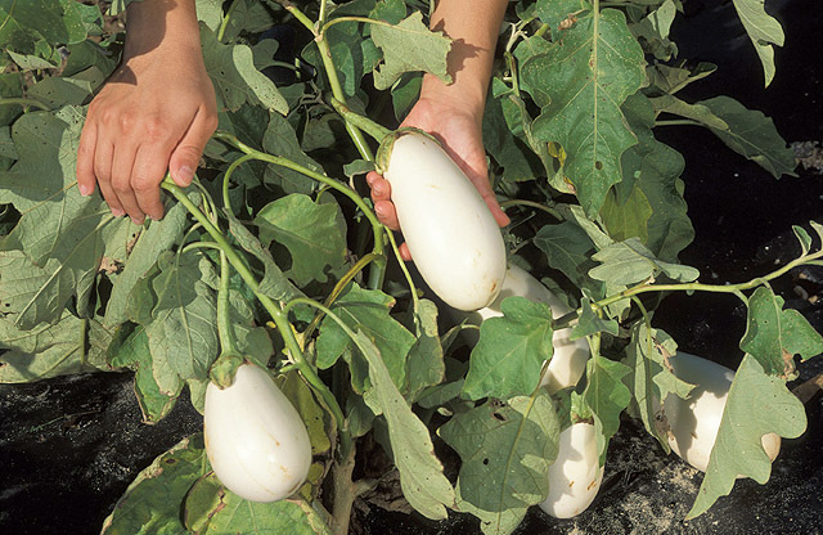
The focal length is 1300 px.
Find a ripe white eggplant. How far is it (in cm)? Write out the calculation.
Position in the image: (445, 224)
Edges: (403, 133), (485, 305)
Apparent size = sqrt((485 - 403)^2 + (305 - 133)^2) = 191 px
Real size: about 16.1 cm
Distance = focal length * real size / apparent size = 1300 * 16.1 / 191 = 109.6 cm
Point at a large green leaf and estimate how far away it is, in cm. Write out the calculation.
Position in the image: (588, 99)
Edges: (588, 215), (593, 14)
Apparent size = sqrt((593 - 588)^2 + (215 - 14)^2) = 201 px
Real size: about 17.3 cm
Distance = focal length * real size / apparent size = 1300 * 17.3 / 201 = 111.9 cm
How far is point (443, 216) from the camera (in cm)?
108.2
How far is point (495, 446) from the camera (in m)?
1.202
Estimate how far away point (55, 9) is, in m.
1.054
